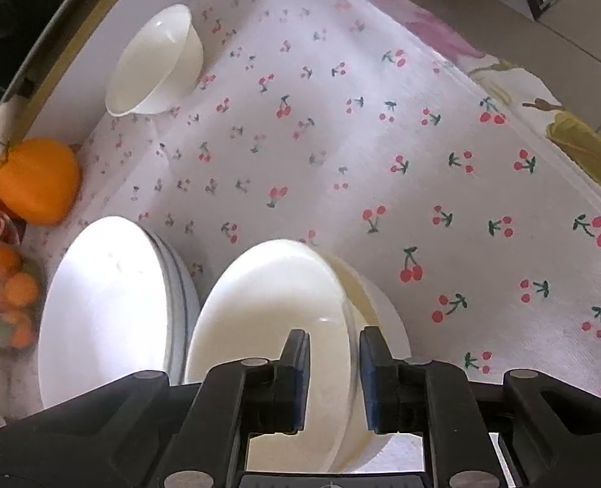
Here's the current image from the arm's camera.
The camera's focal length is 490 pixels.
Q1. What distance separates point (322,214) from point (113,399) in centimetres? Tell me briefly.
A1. Straight-line distance, point (322,214) to point (113,399): 20.5 centimeters.

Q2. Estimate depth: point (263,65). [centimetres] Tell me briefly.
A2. Point (263,65) appears at a camera distance of 35.4 centimeters.

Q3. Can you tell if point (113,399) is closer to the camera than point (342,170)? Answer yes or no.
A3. yes

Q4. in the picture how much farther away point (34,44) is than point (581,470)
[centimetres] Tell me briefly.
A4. From the camera, point (34,44) is more distant than point (581,470) by 34.2 centimeters.

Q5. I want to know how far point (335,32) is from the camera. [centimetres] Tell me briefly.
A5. The depth of point (335,32) is 30.9 centimeters.

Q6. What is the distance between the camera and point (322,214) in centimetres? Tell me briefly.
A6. The z-distance from the camera to point (322,214) is 27.6 centimeters.

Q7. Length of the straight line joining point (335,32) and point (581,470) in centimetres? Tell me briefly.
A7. The estimated distance from point (581,470) to point (335,32) is 30.9 centimeters.

